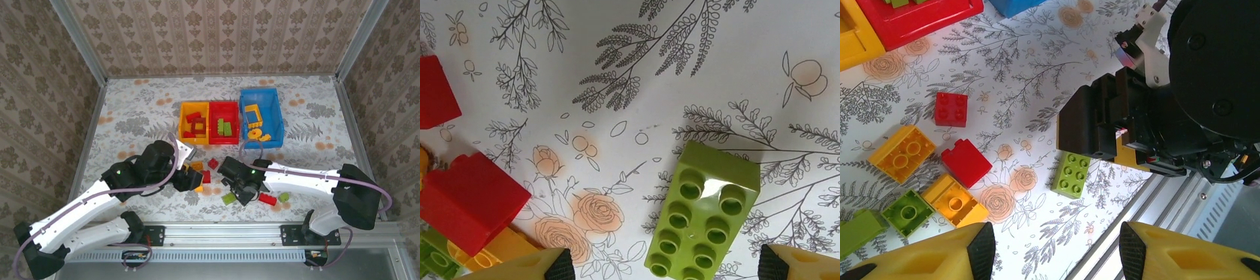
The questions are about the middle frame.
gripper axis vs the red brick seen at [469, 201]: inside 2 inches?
No
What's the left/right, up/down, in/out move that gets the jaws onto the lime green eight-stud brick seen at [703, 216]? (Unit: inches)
Right 0.6 inches, then up 0.0 inches, then forward 0.8 inches
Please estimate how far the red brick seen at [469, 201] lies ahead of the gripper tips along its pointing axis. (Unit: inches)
Around 2.0 inches
